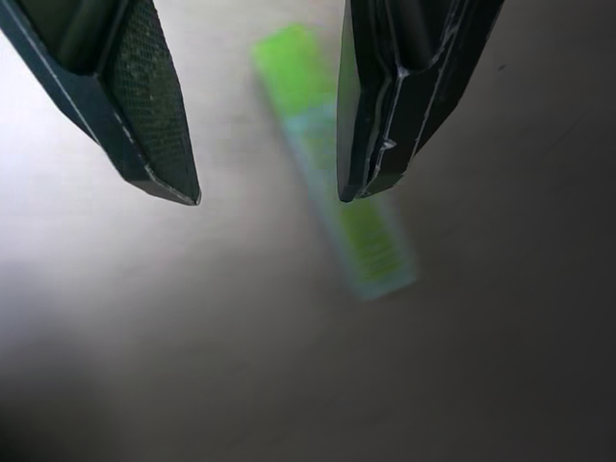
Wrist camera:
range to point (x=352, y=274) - 13.6 centimeters
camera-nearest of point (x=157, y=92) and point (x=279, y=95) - point (x=157, y=92)
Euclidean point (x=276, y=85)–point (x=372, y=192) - 6.4 centimeters
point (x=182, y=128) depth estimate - 9.1 centimeters
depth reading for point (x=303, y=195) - 13.5 centimeters
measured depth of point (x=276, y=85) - 12.7 centimeters
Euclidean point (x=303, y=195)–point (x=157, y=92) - 6.8 centimeters
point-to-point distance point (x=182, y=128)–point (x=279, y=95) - 4.6 centimeters
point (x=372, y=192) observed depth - 8.4 centimeters
